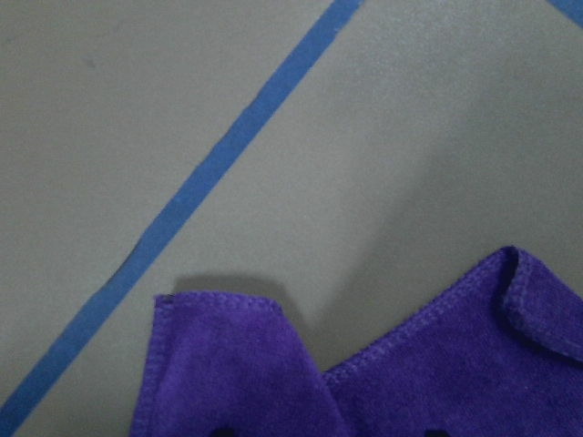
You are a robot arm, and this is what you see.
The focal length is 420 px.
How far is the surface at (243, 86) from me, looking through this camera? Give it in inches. around 6.7 in
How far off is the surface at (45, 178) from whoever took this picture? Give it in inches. around 6.6 in
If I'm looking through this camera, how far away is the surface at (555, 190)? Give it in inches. around 6.8 in
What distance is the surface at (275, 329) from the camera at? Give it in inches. around 6.3 in
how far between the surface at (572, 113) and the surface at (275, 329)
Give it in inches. around 5.9 in
